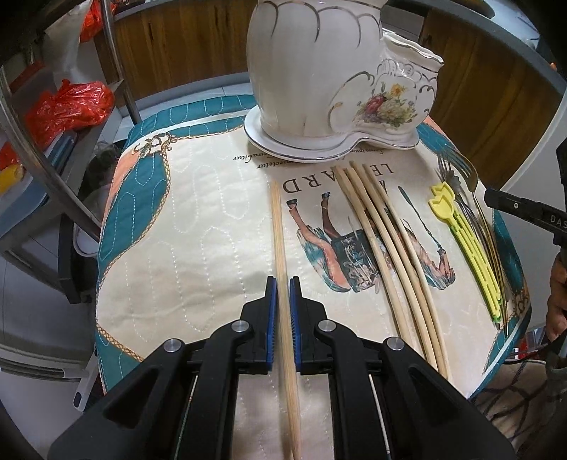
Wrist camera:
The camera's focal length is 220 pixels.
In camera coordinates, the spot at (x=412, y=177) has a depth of 185 mm.
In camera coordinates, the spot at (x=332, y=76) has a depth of 97 mm.
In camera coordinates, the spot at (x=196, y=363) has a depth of 64 mm.
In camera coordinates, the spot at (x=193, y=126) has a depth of 189 mm.
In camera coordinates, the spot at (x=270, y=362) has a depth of 67 mm.
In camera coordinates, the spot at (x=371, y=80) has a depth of 104 mm.
